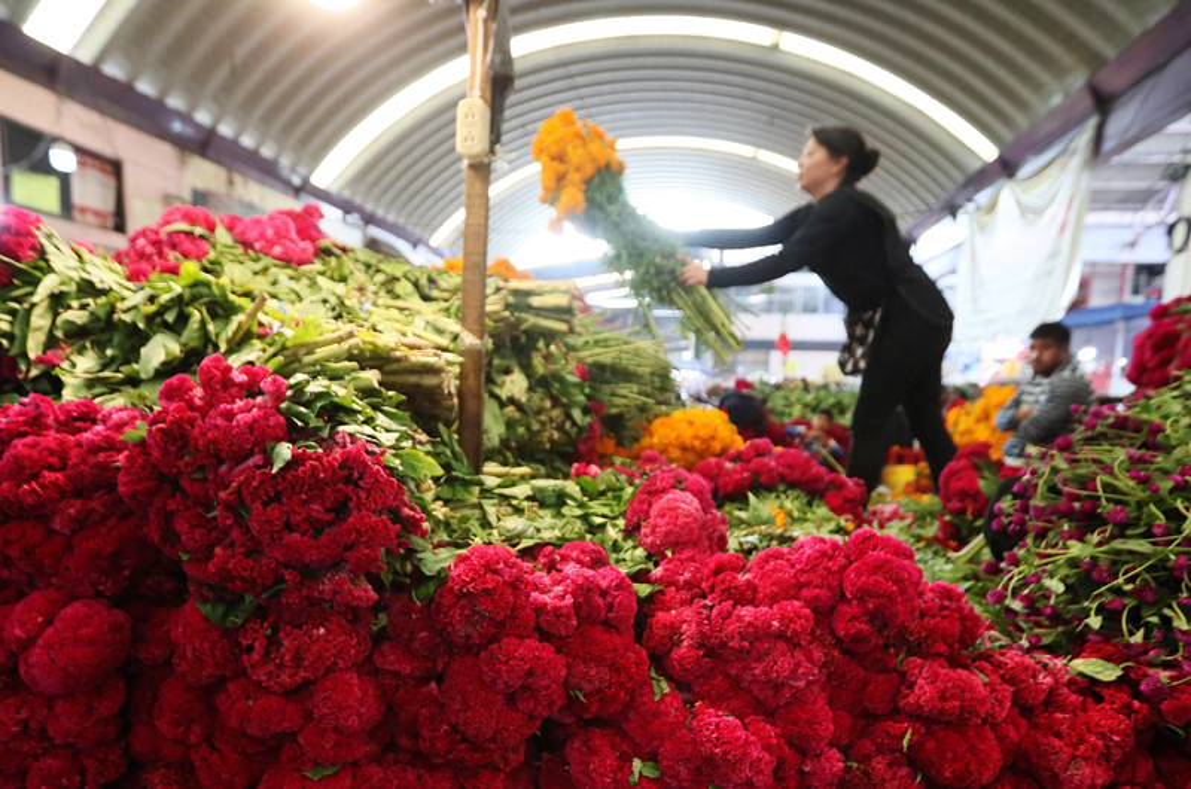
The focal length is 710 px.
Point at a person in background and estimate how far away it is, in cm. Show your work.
Location: (864, 288)
Endpoints: (798, 160), (941, 472)
Span in pixels = √((941 − 798)² + (472 − 160)²) = 343 px
Physical span ≈ 117.1 cm
Depth = focal length × physical span / span in pixels = 710 × 117.1 / 343 = 242.4 cm
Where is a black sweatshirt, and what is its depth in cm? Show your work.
Location: (834, 255)
Endpoints: (685, 234), (941, 294)
Span in pixels = √((941 − 685)² + (294 − 234)²) = 263 px
Physical span ≈ 88.5 cm
Depth = focal length × physical span / span in pixels = 710 × 88.5 / 263 = 238.9 cm
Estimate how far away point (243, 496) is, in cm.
121.8
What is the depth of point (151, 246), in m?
2.075
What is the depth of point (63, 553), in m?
1.346
